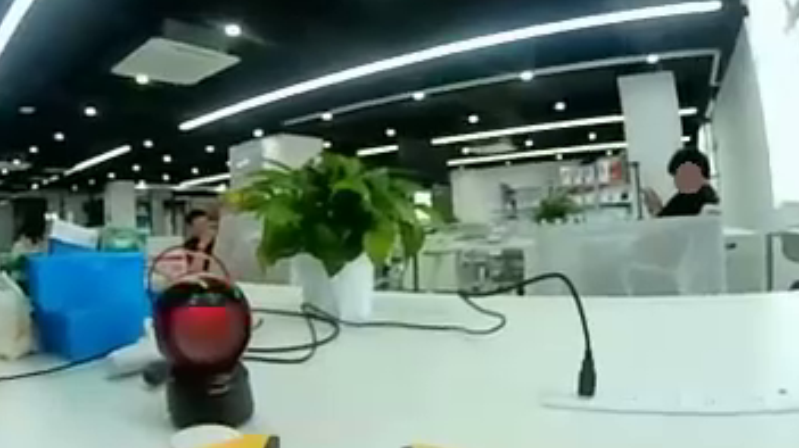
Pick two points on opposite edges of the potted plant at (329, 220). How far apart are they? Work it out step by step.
Actual span ≈ 27.7 cm
Opposite edges: (264, 170), (381, 261)
Span in pixels = sqrt((381 - 264)^2 + (261 - 170)^2) = 148 px
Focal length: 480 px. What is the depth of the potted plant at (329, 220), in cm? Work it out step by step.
Distance = focal length * actual span / span in pixels = 480 * 27.7 / 148 = 89.8 cm
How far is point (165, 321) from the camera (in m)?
0.383
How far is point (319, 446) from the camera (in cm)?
10.3
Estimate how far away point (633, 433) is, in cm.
30.0
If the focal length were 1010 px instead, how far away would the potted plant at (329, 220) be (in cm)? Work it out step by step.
Distance = focal length * actual span / span in pixels = 1010 * 27.7 / 148 = 189.0 cm
